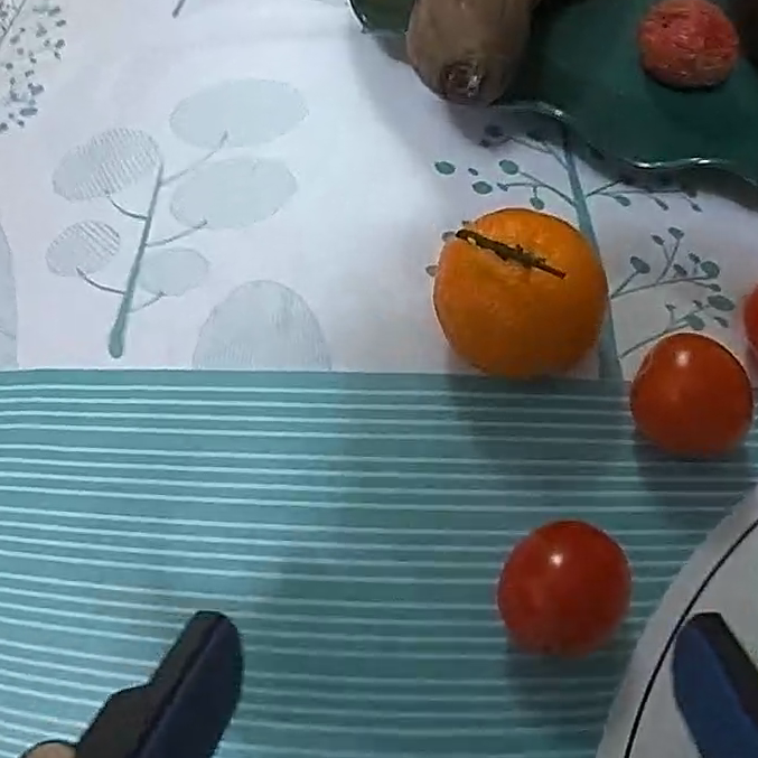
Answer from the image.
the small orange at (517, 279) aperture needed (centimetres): 3.8
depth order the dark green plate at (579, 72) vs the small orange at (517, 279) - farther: dark green plate
